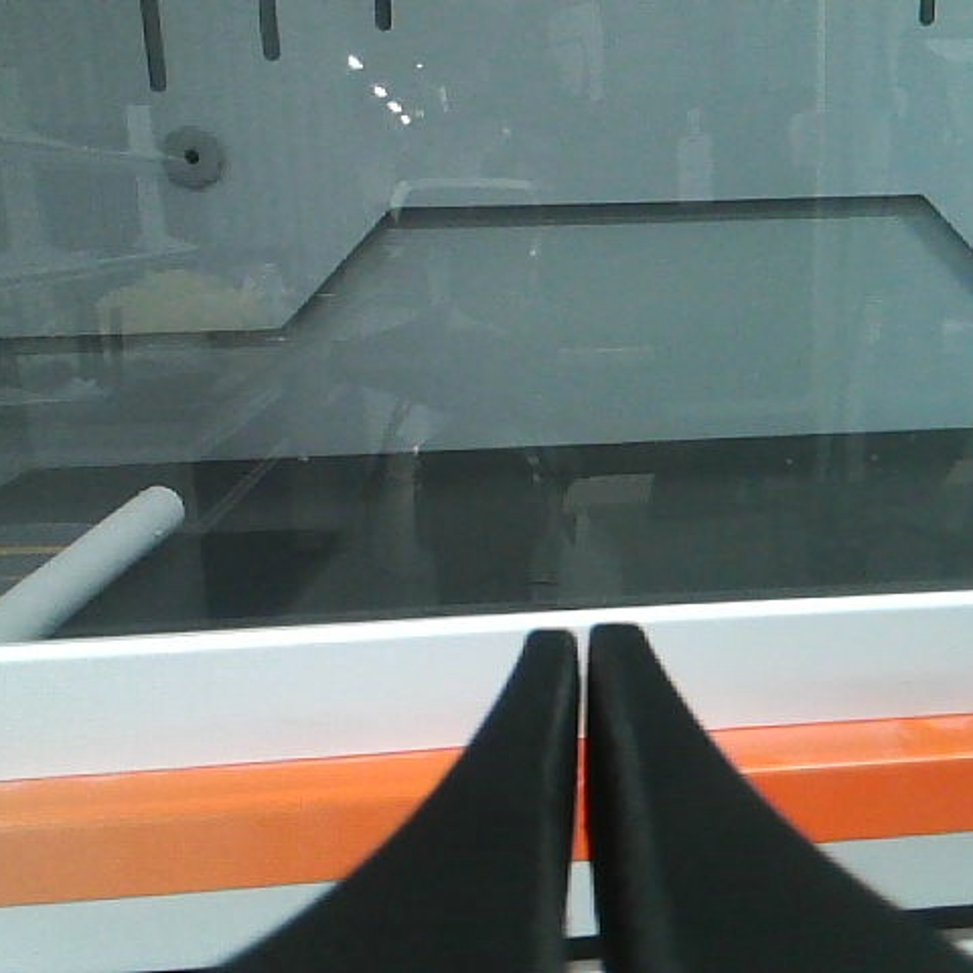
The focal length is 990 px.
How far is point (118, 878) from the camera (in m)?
0.25
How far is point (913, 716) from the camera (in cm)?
28.7
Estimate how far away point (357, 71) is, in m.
0.88
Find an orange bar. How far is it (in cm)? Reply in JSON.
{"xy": [163, 832], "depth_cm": 25.0}
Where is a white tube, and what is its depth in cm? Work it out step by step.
Position in the image: (63, 586)
Endpoints: (56, 555), (89, 599)
Span in pixels = sqrt((89 - 56)^2 + (599 - 555)^2) = 55 px
True span ≈ 3.2 cm
Distance from the camera = focal length * true span / span in pixels = 990 * 3.2 / 55 = 57.6 cm
